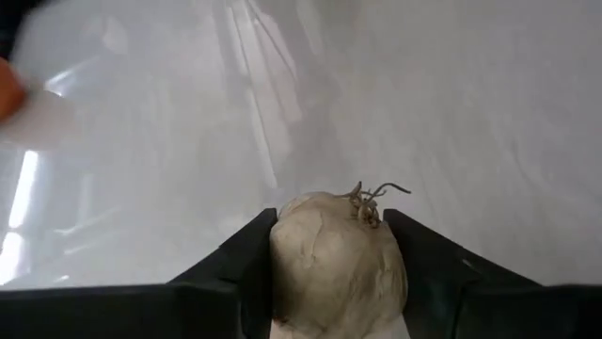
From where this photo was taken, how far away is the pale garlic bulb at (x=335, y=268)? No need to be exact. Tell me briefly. 8 cm or so.
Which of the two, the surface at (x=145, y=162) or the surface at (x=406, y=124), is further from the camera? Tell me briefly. The surface at (x=145, y=162) is more distant.
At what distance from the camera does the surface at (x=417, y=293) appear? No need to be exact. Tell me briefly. Close to 8 cm.
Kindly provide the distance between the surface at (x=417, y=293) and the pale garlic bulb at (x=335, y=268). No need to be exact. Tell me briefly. I'd say 2 cm.
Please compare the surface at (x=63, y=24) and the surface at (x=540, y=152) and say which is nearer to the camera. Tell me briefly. The surface at (x=540, y=152), it seems.
